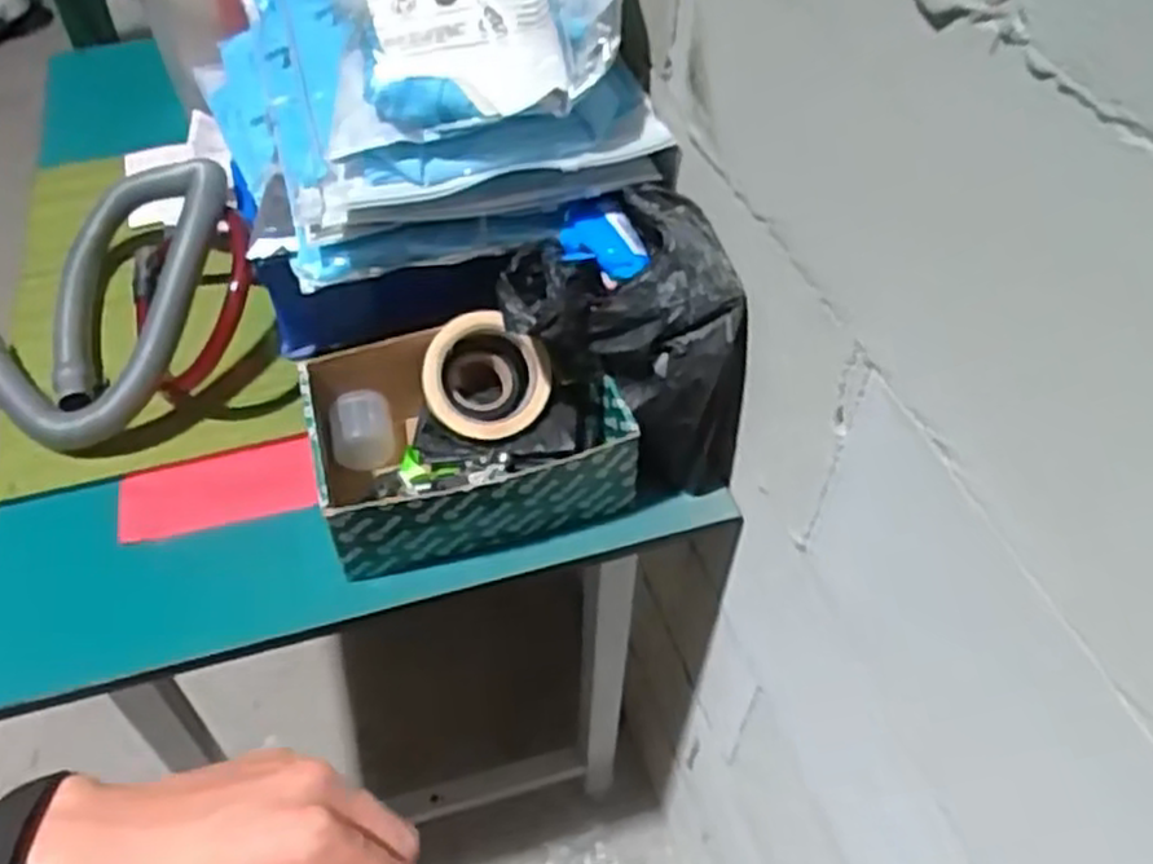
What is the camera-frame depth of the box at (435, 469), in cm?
78.0
